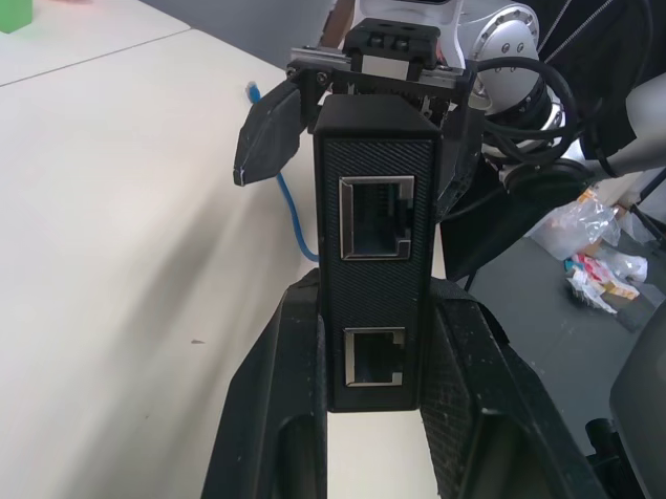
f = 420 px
The distance from the camera to the spot at [318, 63] exceeds that to the box near [374, 269] by 9.5 centimetres.
The distance from the camera to the spot at [191, 426] exceeds that to the spot at [476, 371] by 12.0 centimetres.
The distance from the camera to the spot at [170, 228] exceeds that to the spot at [469, 436] by 20.8 centimetres.
The spot at [57, 470] sits 15.1 centimetres from the camera.
The direct distance between the spot at [292, 317] and the box near [374, 269] works out to 1.8 centimetres.
